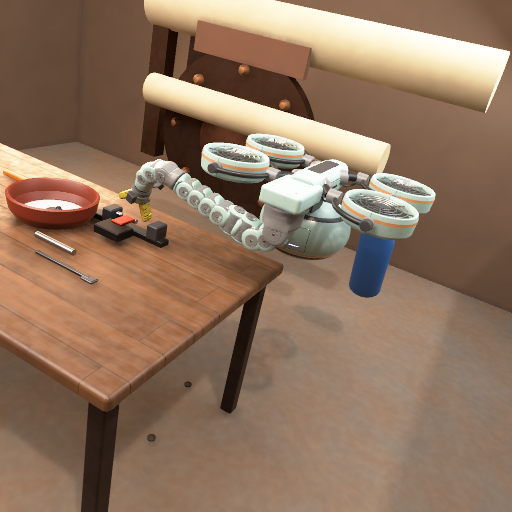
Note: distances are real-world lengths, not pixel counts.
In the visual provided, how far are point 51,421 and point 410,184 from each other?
1719 millimetres

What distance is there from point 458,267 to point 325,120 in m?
1.59

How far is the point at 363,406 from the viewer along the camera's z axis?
248.1 cm

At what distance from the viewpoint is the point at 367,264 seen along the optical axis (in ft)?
8.39

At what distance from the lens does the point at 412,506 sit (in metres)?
2.00

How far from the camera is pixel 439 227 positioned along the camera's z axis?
3845mm

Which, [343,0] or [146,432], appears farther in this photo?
[343,0]

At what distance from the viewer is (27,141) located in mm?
4810

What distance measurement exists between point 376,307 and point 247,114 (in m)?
1.65

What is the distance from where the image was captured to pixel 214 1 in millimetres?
2693

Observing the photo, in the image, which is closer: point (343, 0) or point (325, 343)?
point (325, 343)

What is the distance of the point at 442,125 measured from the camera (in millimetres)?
3608

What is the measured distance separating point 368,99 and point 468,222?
1219 mm

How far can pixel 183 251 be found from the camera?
188.2 centimetres

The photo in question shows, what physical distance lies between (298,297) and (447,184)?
1.48 m

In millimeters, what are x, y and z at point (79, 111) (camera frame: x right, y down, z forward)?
(-1883, -1542, 5216)

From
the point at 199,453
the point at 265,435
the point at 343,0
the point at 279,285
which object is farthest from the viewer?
the point at 343,0

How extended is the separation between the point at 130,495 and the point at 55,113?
4.25m

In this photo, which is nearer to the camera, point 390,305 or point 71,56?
point 390,305

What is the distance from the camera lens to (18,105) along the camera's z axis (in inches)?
180.05

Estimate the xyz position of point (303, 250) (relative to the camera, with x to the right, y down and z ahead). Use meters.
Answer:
(0.164, -0.019, 1.685)

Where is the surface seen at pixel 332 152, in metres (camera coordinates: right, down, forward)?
(0.382, -0.517, 2.442)

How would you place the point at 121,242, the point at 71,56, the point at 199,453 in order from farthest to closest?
the point at 71,56 > the point at 199,453 > the point at 121,242
